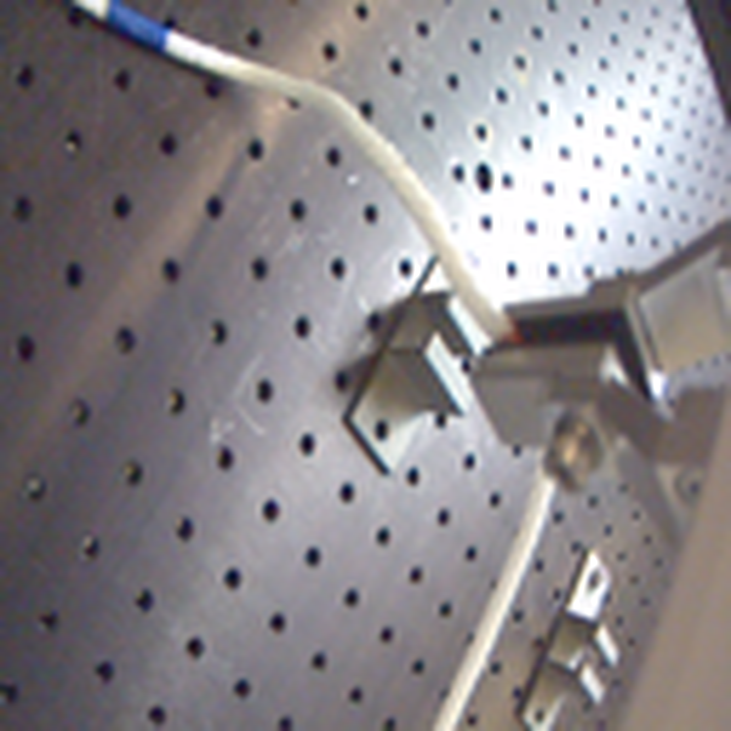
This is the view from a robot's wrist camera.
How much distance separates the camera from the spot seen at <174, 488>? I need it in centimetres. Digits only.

20.2

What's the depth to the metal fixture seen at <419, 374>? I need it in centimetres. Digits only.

24.5

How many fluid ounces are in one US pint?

One US pint contains 16 US fluid ounces.

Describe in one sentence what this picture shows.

A whitish cable runs through a grey gripper-like device above a perforated metal surface with metal clip-like fixtures on it.

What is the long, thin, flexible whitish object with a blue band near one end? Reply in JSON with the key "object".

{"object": "cable"}

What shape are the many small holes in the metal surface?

The holes are round.

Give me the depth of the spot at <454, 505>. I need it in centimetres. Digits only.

27.7

